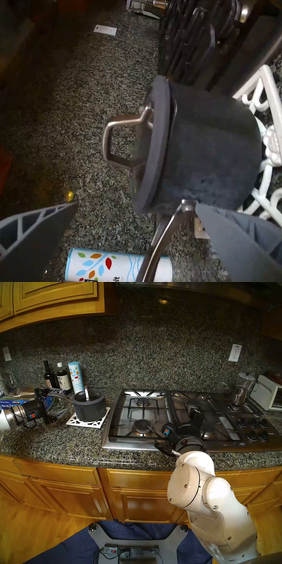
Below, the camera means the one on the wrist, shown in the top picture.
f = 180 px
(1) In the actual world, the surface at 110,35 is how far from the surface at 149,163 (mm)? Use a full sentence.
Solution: In the real scene, the surface at 110,35 and the surface at 149,163 are separated by 959 millimetres, point to point.
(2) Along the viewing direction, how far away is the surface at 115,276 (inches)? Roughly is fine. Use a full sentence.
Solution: From the lens, the surface at 115,276 is about 12 inches away.
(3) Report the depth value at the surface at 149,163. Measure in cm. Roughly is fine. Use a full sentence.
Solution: The surface at 149,163 appears at a camera distance of 14 centimetres.
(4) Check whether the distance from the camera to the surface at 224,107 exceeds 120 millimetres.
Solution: Yes.
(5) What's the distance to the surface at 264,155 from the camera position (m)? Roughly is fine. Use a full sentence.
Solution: In camera coordinates, the surface at 264,155 has a depth of 0.16 metres.
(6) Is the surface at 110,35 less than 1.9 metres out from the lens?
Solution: Yes.
